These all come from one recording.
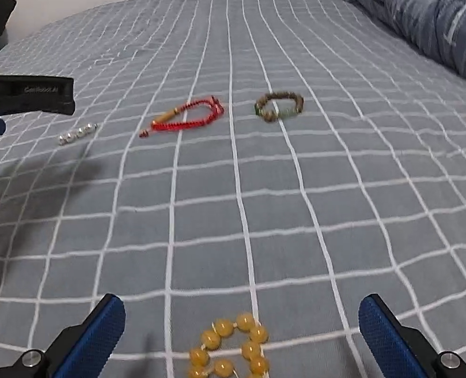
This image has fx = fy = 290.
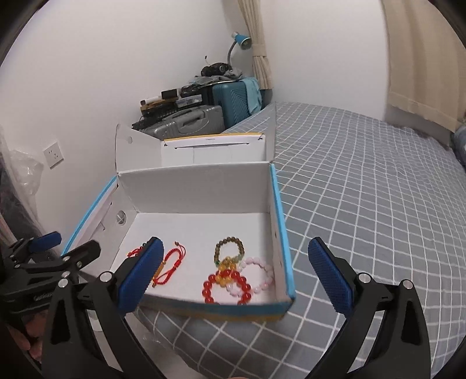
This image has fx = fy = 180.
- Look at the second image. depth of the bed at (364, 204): 14.4 in
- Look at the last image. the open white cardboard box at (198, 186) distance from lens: 13.6 in
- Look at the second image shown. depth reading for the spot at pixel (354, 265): 9.7 in
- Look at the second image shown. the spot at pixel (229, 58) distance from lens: 43.1 in
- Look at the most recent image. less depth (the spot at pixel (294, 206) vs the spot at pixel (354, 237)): the spot at pixel (354, 237)
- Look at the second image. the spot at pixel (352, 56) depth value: 27.6 in
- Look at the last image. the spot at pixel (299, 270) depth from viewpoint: 10.3 in
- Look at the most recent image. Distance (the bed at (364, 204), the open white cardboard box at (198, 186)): 15.5 in
